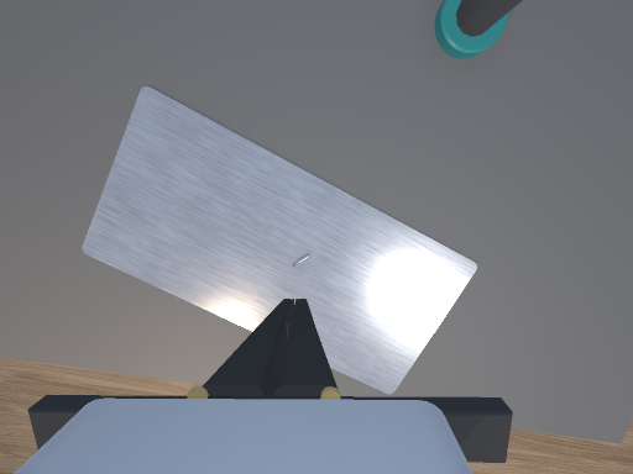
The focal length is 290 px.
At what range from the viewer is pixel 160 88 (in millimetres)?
411

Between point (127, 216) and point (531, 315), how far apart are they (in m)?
0.686

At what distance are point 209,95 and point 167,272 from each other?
282 mm

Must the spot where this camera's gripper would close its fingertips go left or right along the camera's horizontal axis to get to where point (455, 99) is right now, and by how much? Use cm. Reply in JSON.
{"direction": "right", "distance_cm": 21.5}

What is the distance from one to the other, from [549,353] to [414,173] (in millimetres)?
408

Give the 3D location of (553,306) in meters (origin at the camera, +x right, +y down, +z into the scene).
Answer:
(0.405, 0.119, 0.487)

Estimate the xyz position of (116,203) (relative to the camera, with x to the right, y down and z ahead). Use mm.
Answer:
(-310, -53, 442)

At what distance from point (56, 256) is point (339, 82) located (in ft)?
1.717

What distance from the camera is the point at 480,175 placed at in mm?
441

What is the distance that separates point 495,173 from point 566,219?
0.144 meters

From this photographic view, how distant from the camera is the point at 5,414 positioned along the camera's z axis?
1.552m

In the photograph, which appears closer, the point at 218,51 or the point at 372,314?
the point at 218,51

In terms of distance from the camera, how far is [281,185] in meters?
0.439

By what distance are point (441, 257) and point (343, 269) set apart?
6.39 inches

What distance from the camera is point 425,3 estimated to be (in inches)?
15.42

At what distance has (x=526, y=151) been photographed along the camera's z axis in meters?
0.434

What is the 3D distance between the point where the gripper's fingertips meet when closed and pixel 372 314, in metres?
0.363

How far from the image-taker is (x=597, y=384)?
0.520 meters

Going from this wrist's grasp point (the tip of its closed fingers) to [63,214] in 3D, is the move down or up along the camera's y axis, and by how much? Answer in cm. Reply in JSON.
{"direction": "up", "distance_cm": 7.3}

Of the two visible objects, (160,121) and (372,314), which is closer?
(160,121)

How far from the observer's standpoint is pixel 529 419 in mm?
535

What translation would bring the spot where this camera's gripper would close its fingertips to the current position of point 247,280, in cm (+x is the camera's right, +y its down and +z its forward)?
(-10.2, 3.6, 32.0)

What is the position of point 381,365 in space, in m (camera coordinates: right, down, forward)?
(0.115, 0.229, 0.506)

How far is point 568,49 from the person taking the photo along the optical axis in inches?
15.95

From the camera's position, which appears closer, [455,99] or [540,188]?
[455,99]
